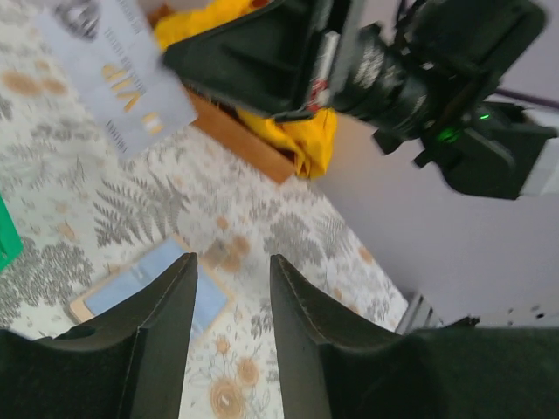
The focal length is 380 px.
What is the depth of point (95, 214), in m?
0.385
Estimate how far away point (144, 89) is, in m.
0.211
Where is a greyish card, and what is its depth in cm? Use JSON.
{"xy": [94, 30], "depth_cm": 19.7}
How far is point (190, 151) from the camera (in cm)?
56.7
